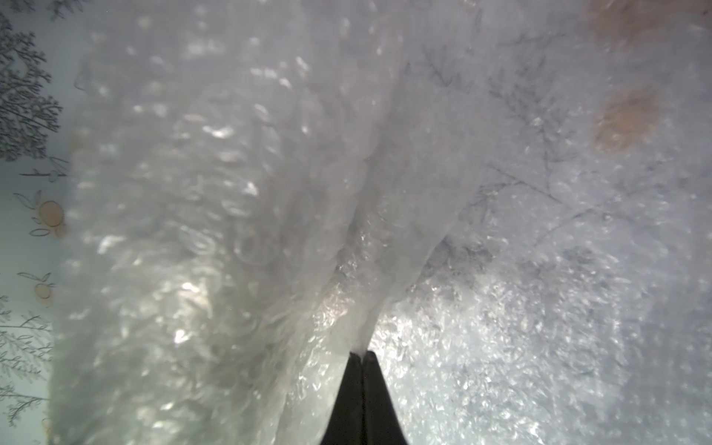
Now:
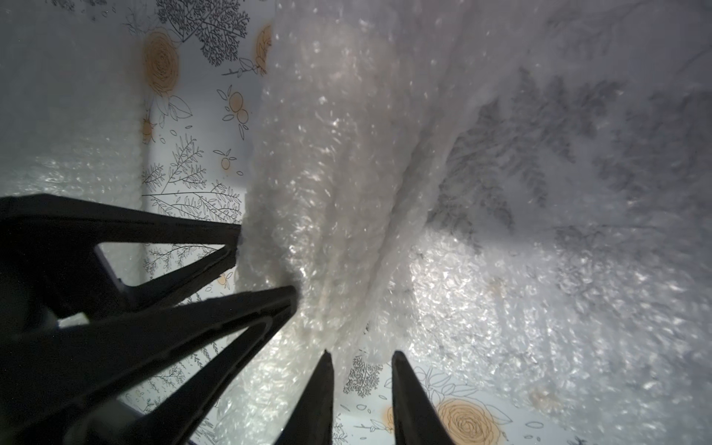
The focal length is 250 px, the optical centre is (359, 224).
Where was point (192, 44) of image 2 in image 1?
out of view
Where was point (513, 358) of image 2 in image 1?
out of view
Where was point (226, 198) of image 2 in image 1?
[49, 335]
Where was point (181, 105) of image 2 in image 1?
out of view
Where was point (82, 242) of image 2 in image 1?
moved
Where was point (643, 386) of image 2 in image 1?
out of view
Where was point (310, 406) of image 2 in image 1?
on the gripper
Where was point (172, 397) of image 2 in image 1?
moved
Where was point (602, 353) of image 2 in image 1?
out of view
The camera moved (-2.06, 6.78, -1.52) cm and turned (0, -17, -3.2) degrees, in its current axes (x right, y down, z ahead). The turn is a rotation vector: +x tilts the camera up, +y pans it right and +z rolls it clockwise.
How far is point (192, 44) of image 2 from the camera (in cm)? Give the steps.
Same point in image 1: out of view, so can't triangulate
Depth by eye ~ 17.7 cm
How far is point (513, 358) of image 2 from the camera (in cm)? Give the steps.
Same point in image 1: out of view, so can't triangulate
Depth by eye ~ 14.1 cm
